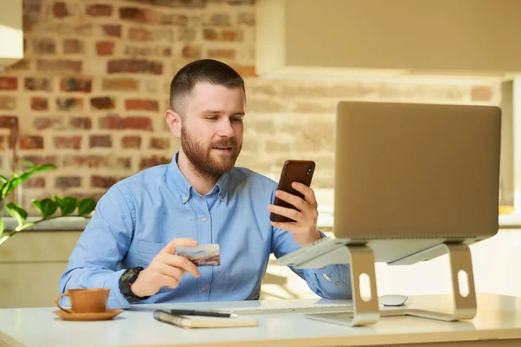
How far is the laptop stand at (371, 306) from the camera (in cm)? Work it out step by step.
Opposite edges: (307, 316), (476, 311)
Actual size parallel to the image plane ≈ 32.6 cm
Size in the image = √((476 − 307)² + (316 − 311)²) = 169 px
Focal length ≈ 1310 px
Depth = focal length × actual size / size in the image = 1310 × 32.6 / 169 = 252.7 cm
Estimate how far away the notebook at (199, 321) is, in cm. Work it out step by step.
Opposite edges: (153, 317), (255, 326)
Actual size parallel to the image plane ≈ 19.0 cm
Size in the image = √((255 − 153)² + (326 − 317)²) = 102 px
Depth = focal length × actual size / size in the image = 1310 × 19.0 / 102 = 244.0 cm
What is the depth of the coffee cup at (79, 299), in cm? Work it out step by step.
Opposite edges: (55, 301), (107, 300)
Actual size parallel to the image plane ≈ 10.1 cm
Size in the image = √((107 − 55)² + (301 − 300)²) = 52 px
Depth = focal length × actual size / size in the image = 1310 × 10.1 / 52 = 254.4 cm
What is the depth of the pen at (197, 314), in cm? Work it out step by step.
Opposite edges: (169, 311), (231, 314)
Actual size parallel to the image plane ≈ 12.0 cm
Size in the image = √((231 − 169)² + (314 − 311)²) = 62 px
Depth = focal length × actual size / size in the image = 1310 × 12.0 / 62 = 253.5 cm
